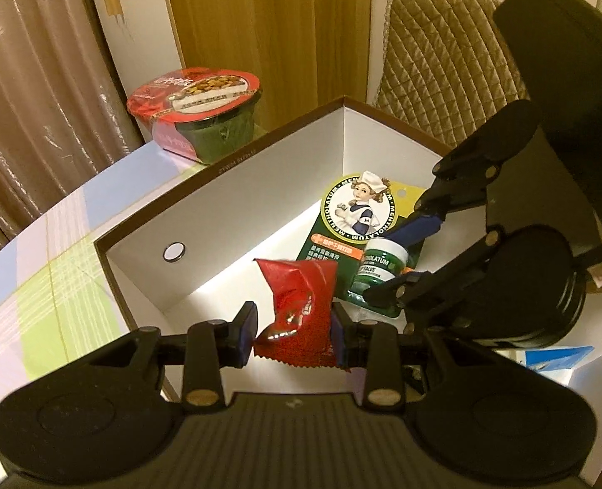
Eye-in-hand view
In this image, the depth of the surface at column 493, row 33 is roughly 39.1 centimeters.
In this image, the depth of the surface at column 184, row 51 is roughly 40.6 centimeters.
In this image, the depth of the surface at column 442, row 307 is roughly 12.3 centimeters.
